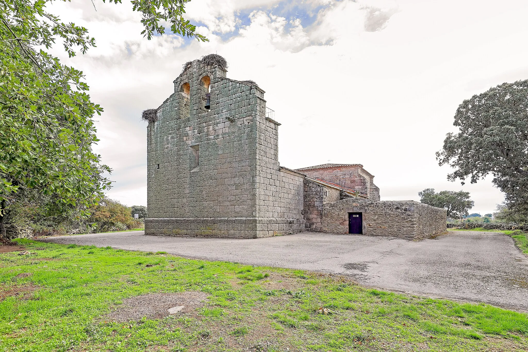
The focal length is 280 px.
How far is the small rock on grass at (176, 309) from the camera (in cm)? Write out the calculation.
Edge pixels: (168, 312), (184, 307)
True span ≈ 20.7 cm
Apparent span = √((184 − 168)² + (312 − 307)²) = 17 px
Distance = focal length × true span ÷ apparent span = 280 × 20.7 ÷ 17 = 340.9 cm
